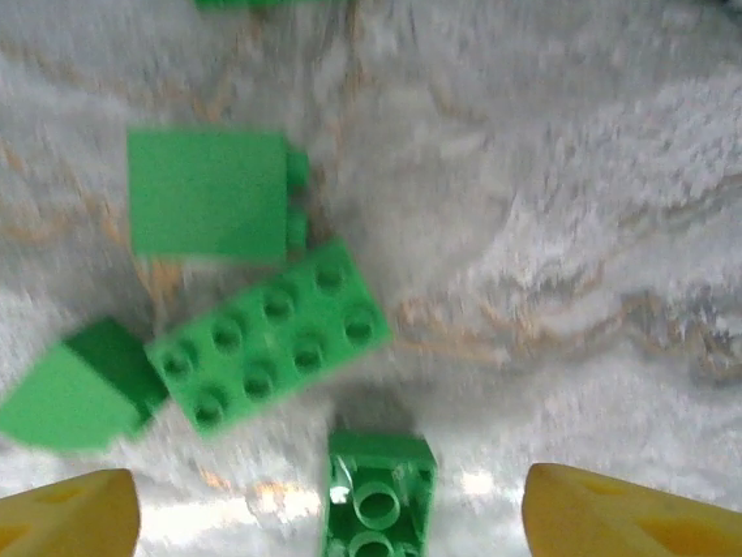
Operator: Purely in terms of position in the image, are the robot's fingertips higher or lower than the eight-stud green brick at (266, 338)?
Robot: Lower.
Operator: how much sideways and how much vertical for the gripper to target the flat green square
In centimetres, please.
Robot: Left: 2.9 centimeters, up: 4.2 centimeters.
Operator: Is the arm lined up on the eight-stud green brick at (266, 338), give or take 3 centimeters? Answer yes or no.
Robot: Yes.
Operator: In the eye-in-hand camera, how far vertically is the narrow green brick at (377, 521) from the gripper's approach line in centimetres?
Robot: Down: 5.0 centimeters.
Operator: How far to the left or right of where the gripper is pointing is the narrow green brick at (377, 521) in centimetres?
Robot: Right: 1.4 centimeters.
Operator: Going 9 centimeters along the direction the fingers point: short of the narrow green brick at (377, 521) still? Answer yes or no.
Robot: No.
